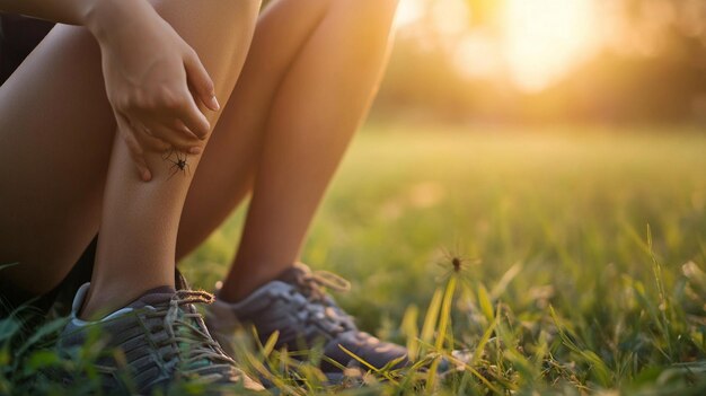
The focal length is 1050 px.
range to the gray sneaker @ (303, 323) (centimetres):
111.5
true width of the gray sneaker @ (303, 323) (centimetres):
8.8
